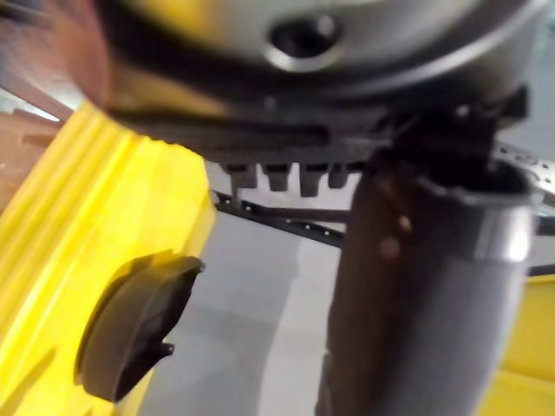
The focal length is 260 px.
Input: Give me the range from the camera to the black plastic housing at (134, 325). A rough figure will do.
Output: The camera sees the black plastic housing at (134, 325) at a depth of 252 mm.
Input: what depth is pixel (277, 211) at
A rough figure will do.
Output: The distance between the lens and pixel (277, 211) is 670 mm.
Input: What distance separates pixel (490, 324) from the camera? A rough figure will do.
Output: As far as I can tell, pixel (490, 324) is 48 mm from the camera.
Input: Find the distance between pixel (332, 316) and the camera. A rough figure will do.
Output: From the viewpoint of this photo, pixel (332, 316) is 76 mm away.
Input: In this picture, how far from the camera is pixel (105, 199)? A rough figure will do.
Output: As far as I can tell, pixel (105, 199) is 204 mm from the camera.
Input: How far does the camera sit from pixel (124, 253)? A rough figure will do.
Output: Along the camera's viewing axis, pixel (124, 253) is 262 mm out.
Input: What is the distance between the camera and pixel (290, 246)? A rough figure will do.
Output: The camera is separated from pixel (290, 246) by 714 mm.
